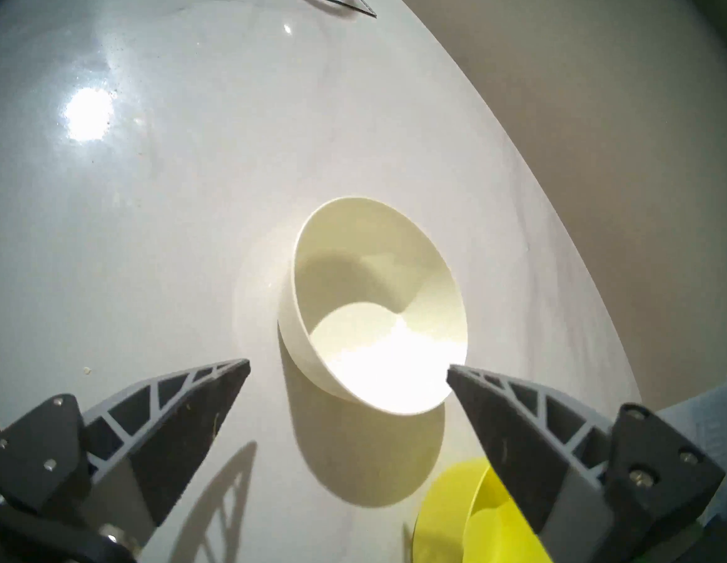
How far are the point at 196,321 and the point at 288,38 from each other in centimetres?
30.5

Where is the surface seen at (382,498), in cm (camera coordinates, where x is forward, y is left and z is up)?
(16.1, -1.2, -12.3)

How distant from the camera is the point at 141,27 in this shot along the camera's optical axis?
0.566 ft

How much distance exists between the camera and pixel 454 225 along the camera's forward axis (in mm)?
329

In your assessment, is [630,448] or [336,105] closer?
[630,448]

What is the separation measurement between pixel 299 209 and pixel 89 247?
0.12 metres

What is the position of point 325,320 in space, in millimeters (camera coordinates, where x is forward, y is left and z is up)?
(183, 23, -24)

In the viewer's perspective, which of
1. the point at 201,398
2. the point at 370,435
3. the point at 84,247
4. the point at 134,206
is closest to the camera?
the point at 201,398

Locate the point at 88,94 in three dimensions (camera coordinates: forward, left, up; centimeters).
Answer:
(13.5, 16.0, 11.1)

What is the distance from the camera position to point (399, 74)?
0.41 m

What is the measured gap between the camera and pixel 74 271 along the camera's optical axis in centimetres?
11.0

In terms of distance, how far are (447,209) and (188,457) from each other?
0.32 m

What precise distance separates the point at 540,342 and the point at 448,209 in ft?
0.65

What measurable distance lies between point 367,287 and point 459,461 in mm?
141

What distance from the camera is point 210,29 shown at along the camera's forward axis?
21.5 cm

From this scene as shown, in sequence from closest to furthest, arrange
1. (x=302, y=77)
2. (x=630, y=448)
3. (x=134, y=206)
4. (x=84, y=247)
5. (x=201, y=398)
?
(x=630, y=448) → (x=201, y=398) → (x=84, y=247) → (x=134, y=206) → (x=302, y=77)

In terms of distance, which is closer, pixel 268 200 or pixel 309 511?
pixel 309 511

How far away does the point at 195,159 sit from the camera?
0.548 ft

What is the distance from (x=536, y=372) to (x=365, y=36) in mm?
496

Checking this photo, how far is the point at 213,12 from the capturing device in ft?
0.74

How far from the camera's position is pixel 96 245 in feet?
0.39

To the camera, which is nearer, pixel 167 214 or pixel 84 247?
pixel 84 247

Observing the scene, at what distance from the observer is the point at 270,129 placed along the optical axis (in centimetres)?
21.4
